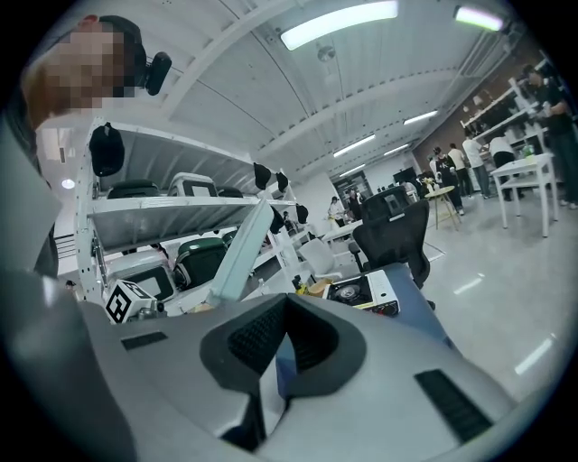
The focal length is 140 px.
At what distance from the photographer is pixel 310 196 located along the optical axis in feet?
16.671

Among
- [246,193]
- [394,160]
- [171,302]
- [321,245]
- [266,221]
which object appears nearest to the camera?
[266,221]

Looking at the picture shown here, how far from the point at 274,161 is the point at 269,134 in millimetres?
929

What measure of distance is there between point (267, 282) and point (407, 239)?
1.462 m

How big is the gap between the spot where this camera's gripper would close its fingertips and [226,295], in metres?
0.114

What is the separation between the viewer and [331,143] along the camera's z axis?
11.219ft

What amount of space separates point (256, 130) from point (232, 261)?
2619 mm

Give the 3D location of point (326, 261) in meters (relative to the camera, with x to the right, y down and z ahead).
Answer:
(0.444, 0.406, 1.603)

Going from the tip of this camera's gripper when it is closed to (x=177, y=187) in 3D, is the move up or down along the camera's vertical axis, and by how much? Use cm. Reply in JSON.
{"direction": "up", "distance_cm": 28.0}

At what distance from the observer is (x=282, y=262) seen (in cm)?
218.8

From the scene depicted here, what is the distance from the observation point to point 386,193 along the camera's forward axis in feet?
2.185

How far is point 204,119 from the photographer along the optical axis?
4.488 ft

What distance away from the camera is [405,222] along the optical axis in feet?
2.281

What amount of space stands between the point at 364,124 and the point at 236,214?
385.8 centimetres

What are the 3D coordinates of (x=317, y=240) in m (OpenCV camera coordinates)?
(0.367, 0.168, 1.798)

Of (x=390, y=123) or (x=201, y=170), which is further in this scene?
(x=390, y=123)

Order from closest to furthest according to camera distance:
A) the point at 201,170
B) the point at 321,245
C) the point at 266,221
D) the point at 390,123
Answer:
the point at 266,221 → the point at 201,170 → the point at 321,245 → the point at 390,123

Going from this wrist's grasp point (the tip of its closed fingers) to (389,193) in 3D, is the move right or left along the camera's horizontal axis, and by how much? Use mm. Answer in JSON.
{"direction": "right", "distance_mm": 572}

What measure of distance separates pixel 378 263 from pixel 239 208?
1148mm

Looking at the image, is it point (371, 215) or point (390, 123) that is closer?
point (371, 215)

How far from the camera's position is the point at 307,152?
3447mm

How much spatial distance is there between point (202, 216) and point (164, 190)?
0.539 m

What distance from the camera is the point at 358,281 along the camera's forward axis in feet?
2.102

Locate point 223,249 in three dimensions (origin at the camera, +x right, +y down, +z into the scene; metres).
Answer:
(-0.407, 0.132, 0.783)

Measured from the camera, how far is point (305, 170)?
172.52 inches

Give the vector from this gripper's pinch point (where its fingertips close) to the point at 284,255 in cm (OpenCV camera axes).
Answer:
(-7.5, 40.0, 207.8)

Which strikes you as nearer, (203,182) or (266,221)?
(266,221)
